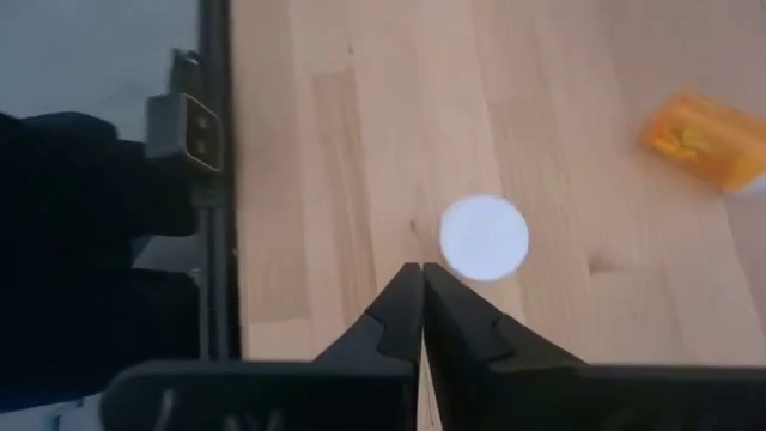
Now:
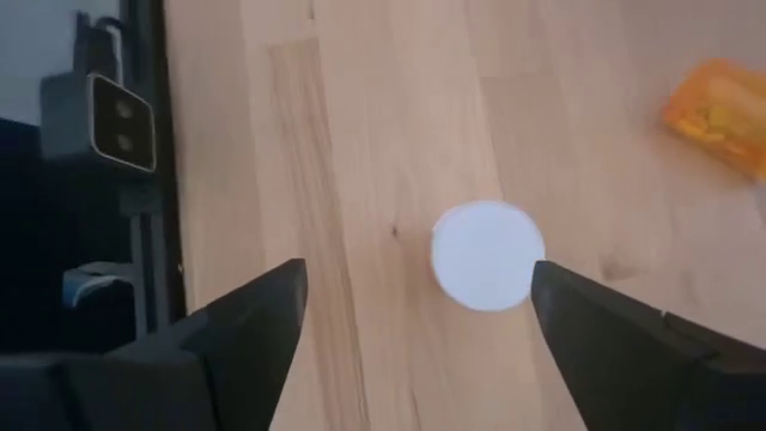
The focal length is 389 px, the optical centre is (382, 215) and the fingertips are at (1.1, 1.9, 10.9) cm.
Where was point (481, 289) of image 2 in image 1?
[478, 263]
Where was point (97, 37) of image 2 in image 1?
[185, 67]
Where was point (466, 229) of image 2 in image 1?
[466, 216]
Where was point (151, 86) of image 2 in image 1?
[220, 105]
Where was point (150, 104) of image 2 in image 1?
[219, 119]
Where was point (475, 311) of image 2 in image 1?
[475, 281]
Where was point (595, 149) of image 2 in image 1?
[585, 161]
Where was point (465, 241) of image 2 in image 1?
[466, 225]
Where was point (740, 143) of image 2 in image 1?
[708, 158]
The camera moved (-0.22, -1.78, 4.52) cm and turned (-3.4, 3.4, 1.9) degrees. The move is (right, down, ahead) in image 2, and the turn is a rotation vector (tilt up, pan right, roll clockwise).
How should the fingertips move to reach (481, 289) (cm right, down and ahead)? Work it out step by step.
In image 1: (478, 263)
Lens distortion: small
Corrected for the turn = (478, 263) rotated by (3.4, -3.4, -1.9) degrees = (455, 236)
Disparity in y = 236 - 289 = -53 px
Pixels from centre = 236 - 215 = 21 px
Depth = (focal length × move down - pixels from centre × move ahead) / disparity = (389 × (-1.78) - 21 × 4.52) / (-53) = (-692.42 - 94.92) / (-53) = -787.34 / (-53) = 14.9 cm
Right of the camera = (x - centre x) × depth / focal length = (481 - 382) × 14.9 / 389 = 3.8 cm
Down from the camera = (y - centre y) × depth / focal length = (289 - 215) × 14.9 / 389 = 2.8 cm
From the fingertips = (right, down, depth) - fingertips = (3.8, 2.8, 14.9) - (1.1, 1.9, 10.9) = (2.7, 0.9, 4.0) cm
Would the fingertips close on that exact spot? no
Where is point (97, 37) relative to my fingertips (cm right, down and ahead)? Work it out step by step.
In image 1: (185, 67)
Lens distortion: small
Corrected for the turn = (185, 67) rotated by (3.4, -3.4, -1.9) degrees = (144, 42)
Disparity in x = 144 - 97 = 47 px
Pixels from centre = 144 - 382 = -238 px
Depth = (focal length × move right - pixels from centre × move ahead) / disparity = (389 × (-0.22) - (-238) × 4.52) / 47 = (-85.58 - (-1075.76)) / 47 = 990.18 / 47 = 21.1 cm
Right of the camera = (x - centre x) × depth / focal length = (97 - 382) × 21.1 / 389 = -15.5 cm
Down from the camera = (y - centre y) × depth / focal length = (37 - 215) × 21.1 / 389 = -9.7 cm
From the fingertips = (right, down, depth) - fingertips = (-15.5, -9.7, 21.1) - (1.1, 1.9, 10.9) = (-16.6, -11.6, 10.2) cm
Would the fingertips close on that exact spot? no
